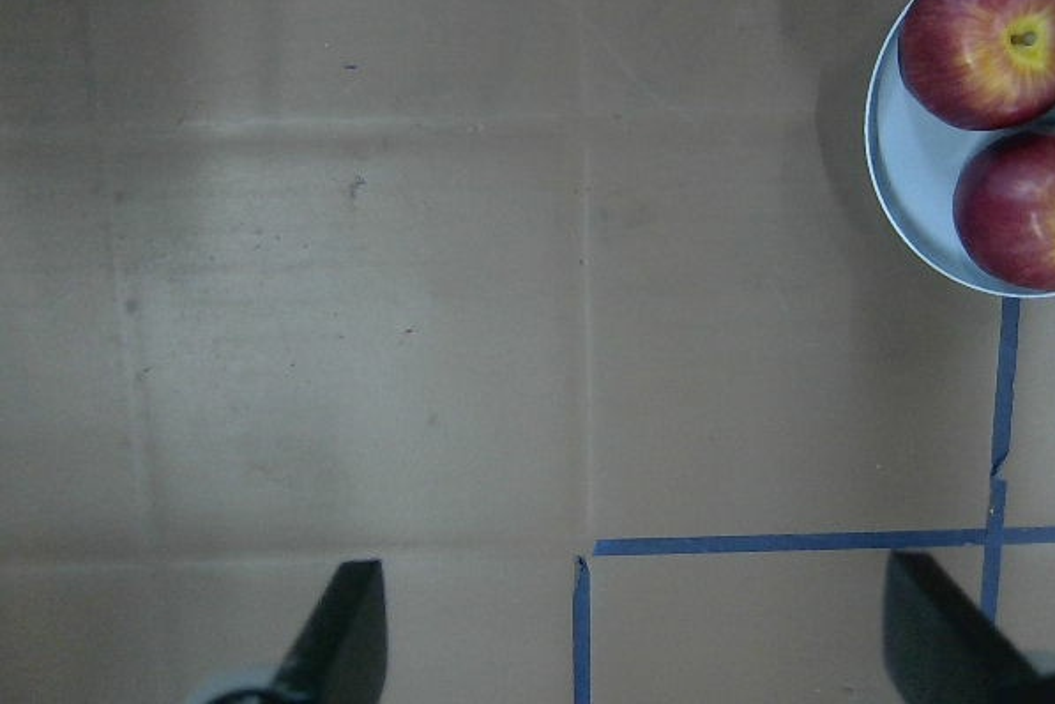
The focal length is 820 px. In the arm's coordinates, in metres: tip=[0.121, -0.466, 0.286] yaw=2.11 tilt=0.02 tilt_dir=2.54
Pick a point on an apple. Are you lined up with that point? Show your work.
Apple: pixel (995, 36)
Where the gripper would land: (587, 337)
Error right in the picture ≈ 0.177 m
Error up in the picture ≈ 0.141 m
Picture right, in the arm's axes = (cos(yaw), sin(yaw)) = (cos(2.11), sin(2.11)) = (-0.513, 0.858)
Picture up, in the arm's axes = (-sin(yaw), cos(yaw)) = (-0.858, -0.513)
Move = error right × picture right + error up × picture up = 0.177 × (-0.513, 0.858) + 0.141 × (-0.858, -0.513) = (-0.212, 0.080) m
New position = tip + move = (0.121, -0.466) + (-0.212, 0.080) = (-0.091, -0.386) m
Length of the move = √((-0.212)² + 0.080²) = 0.227 m
Lined up (within 0.02 m)? 0.227 ≥ 0.02, so no
